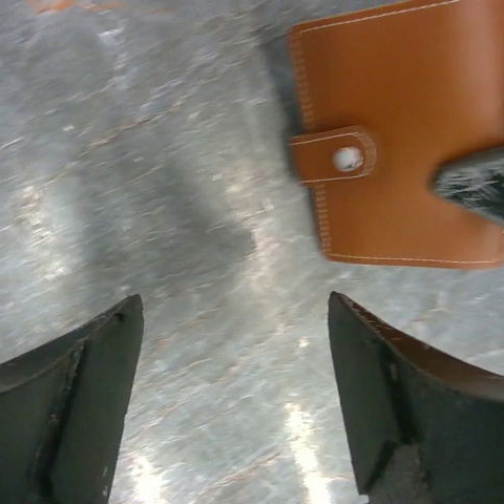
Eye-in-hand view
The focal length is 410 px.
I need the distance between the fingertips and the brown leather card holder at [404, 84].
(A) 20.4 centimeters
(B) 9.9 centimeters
B
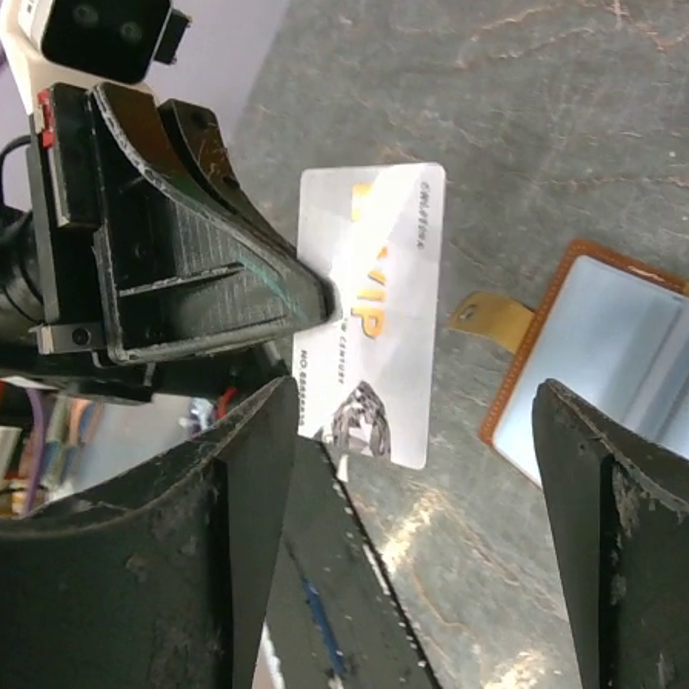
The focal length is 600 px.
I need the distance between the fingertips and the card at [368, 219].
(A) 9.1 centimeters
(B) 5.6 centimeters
B
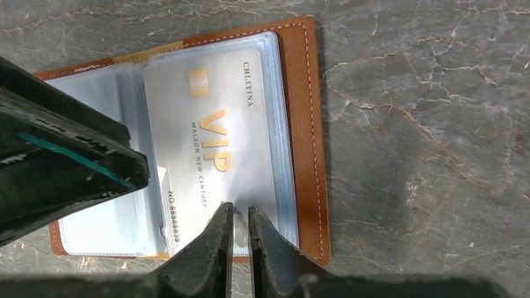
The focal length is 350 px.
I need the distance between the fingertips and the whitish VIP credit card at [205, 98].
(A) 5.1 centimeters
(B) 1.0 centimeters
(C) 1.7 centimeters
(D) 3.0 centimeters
A
